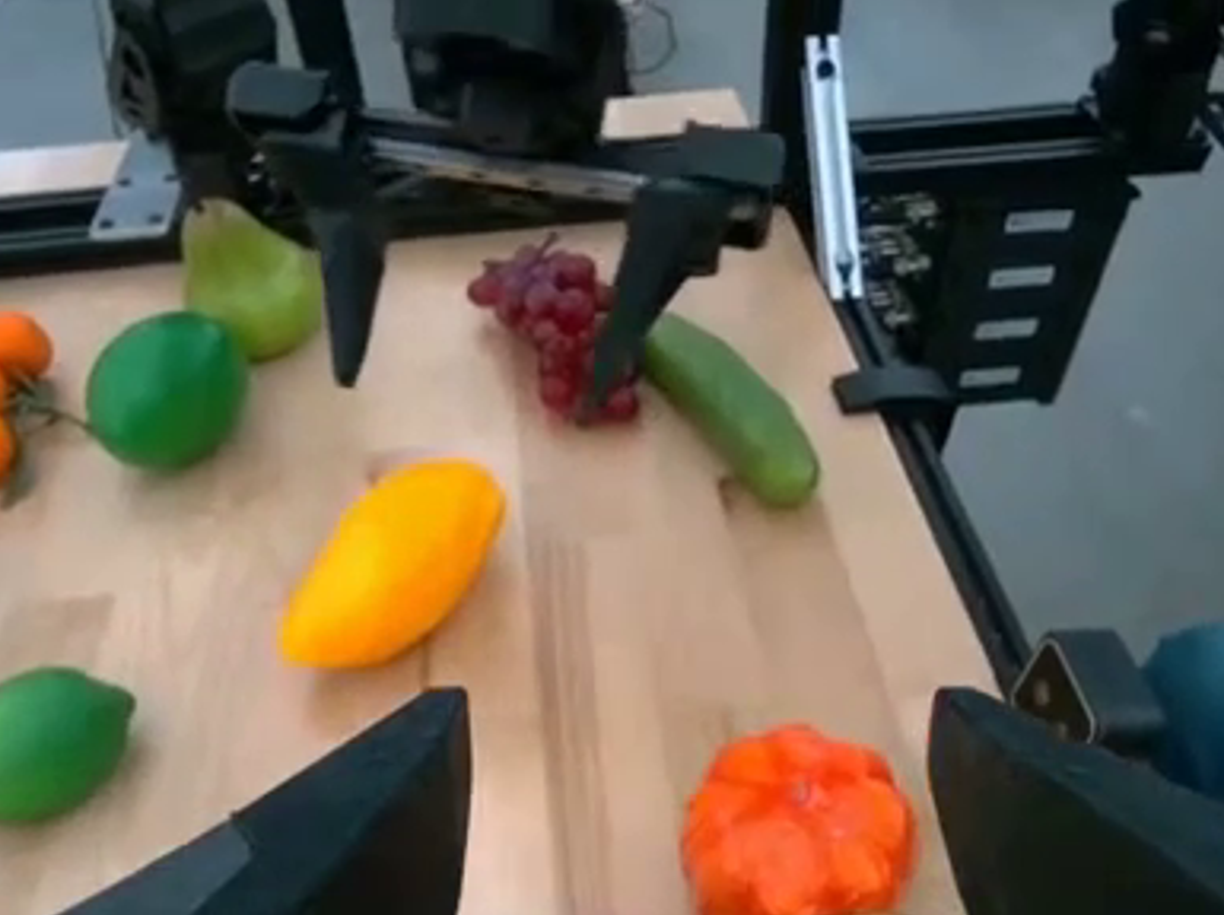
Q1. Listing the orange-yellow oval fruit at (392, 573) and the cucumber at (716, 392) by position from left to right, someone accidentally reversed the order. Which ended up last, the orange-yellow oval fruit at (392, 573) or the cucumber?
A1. the orange-yellow oval fruit

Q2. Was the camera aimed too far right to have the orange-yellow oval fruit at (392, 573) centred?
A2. yes

